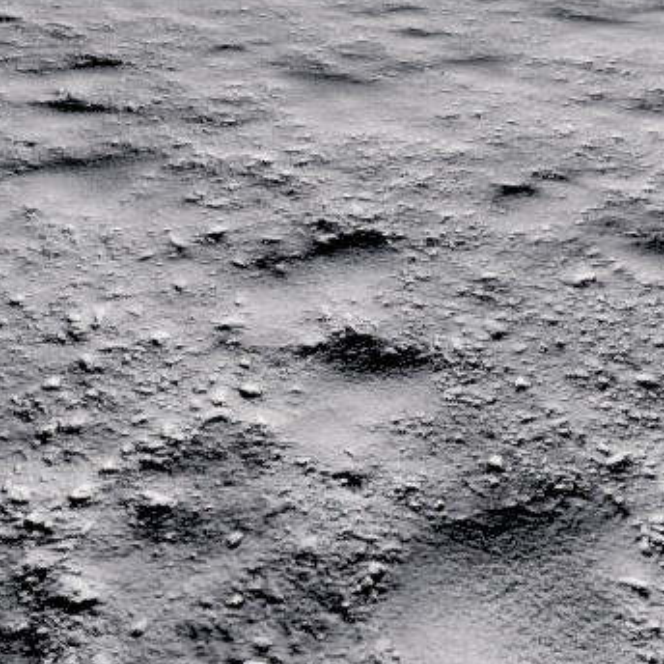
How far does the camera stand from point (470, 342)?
320cm

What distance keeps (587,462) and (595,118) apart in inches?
156

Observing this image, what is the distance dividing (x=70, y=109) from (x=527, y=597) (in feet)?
17.9

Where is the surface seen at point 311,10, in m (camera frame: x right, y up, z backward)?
(-0.22, 4.16, -8.20)

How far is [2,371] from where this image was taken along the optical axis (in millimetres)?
3195

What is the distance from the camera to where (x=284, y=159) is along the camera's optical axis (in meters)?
4.90

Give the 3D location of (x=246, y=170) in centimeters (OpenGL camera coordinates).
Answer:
(-62, 120, -476)

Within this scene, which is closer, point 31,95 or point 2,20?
point 31,95

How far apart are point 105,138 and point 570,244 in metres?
3.78

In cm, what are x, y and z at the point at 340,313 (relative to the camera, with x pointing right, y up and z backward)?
(6, 10, -343)

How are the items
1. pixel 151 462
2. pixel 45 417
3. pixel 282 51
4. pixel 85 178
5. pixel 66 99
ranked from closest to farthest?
pixel 151 462 < pixel 45 417 < pixel 85 178 < pixel 66 99 < pixel 282 51

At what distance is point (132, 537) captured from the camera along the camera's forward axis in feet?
8.02

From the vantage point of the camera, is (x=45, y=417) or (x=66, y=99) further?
(x=66, y=99)

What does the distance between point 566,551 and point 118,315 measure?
8.40 feet

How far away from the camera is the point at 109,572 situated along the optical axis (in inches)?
92.2

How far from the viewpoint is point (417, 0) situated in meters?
8.64

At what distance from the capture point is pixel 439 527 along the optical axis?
2.39m

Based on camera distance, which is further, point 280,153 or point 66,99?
point 66,99

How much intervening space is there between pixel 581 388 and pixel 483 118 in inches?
132

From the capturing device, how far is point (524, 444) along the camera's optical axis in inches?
105

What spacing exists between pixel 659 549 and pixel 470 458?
2.67ft

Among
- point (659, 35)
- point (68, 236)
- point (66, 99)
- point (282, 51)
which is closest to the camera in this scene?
point (68, 236)

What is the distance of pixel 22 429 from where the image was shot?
9.51 ft
